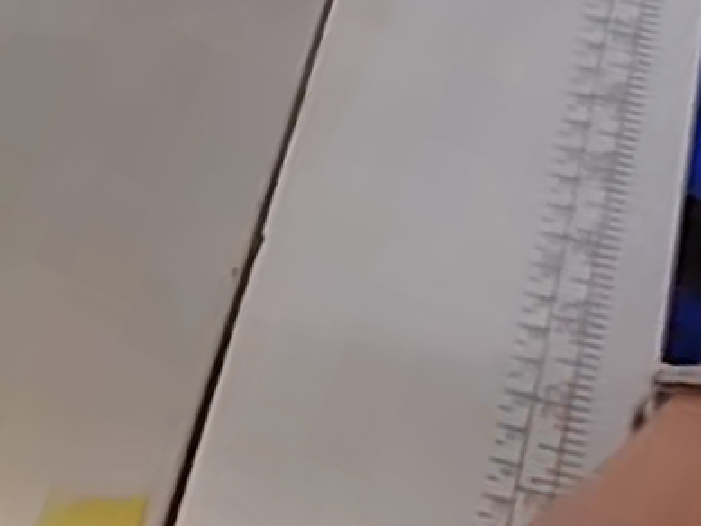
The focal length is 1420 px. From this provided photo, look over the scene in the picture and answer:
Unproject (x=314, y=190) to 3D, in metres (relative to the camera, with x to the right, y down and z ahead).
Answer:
(-0.010, -0.020, 0.390)

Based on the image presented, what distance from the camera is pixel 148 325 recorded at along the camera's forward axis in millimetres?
365

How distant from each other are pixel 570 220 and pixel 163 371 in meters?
0.12

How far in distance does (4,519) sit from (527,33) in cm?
20.8

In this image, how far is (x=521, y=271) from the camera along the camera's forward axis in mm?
383

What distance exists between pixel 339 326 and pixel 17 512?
95 mm

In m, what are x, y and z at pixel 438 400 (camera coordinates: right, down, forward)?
(0.022, 0.035, 0.361)

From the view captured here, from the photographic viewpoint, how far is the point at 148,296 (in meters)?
0.37

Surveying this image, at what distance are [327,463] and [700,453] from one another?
0.09m

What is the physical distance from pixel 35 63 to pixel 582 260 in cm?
16.3

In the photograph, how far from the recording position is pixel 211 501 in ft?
1.13

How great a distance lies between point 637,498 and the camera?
29.9cm

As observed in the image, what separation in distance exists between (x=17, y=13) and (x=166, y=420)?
13.6 cm

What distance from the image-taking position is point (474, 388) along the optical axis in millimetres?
364

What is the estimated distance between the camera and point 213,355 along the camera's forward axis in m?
0.36

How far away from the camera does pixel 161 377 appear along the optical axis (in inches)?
14.07

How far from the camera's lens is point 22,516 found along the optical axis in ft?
1.11

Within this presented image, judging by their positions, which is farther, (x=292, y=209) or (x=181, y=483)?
(x=292, y=209)

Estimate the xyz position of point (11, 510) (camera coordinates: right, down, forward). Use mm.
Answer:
(-82, 60, 338)
